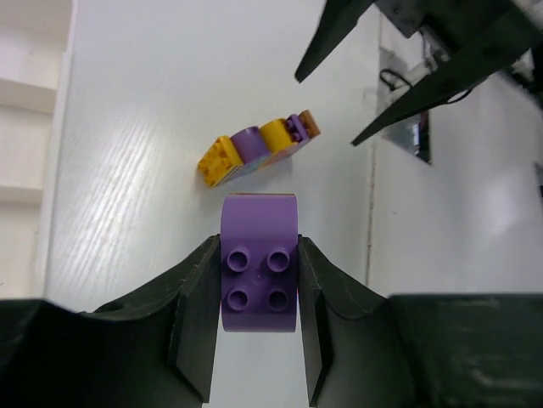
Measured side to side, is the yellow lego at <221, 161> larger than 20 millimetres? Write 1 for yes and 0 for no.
1
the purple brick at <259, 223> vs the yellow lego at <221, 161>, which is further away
The yellow lego.
